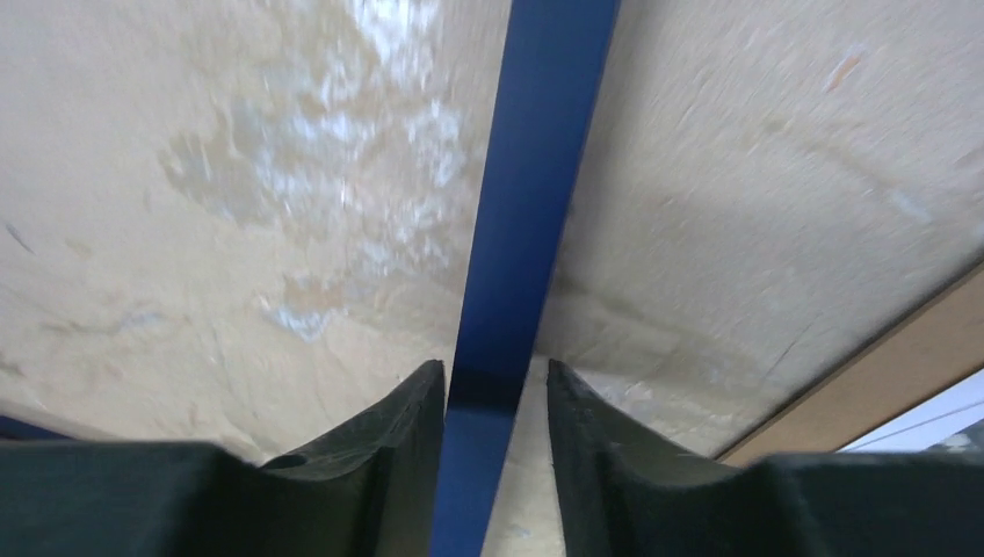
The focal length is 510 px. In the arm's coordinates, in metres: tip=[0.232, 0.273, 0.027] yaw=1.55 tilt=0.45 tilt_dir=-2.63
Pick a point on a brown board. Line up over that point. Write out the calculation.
Brown board: at (927, 353)
Going straight down, the gripper lands at: (494, 374)
Gap right in the picture: about 0.112 m
Gap up in the picture: about 0.017 m
Picture right, in the arm's axes = (cos(yaw), sin(yaw)) = (cos(1.55), sin(1.55)) = (0.021, 1.000)
Picture up, in the arm's axes = (-sin(yaw), cos(yaw)) = (-1.000, 0.021)
Move = gap right * picture right + gap up * picture up = 0.112 * (0.021, 1.000) + 0.017 * (-1.000, 0.021) = (-0.015, 0.112) m
New position = tip + move = (0.232, 0.273) + (-0.015, 0.112) = (0.217, 0.385) m
Length of the move = sqrt((-0.015)^2 + 0.112^2) = 0.113 m
Lined up already (within 0.02 m)? 0.113 >= 0.02, so no
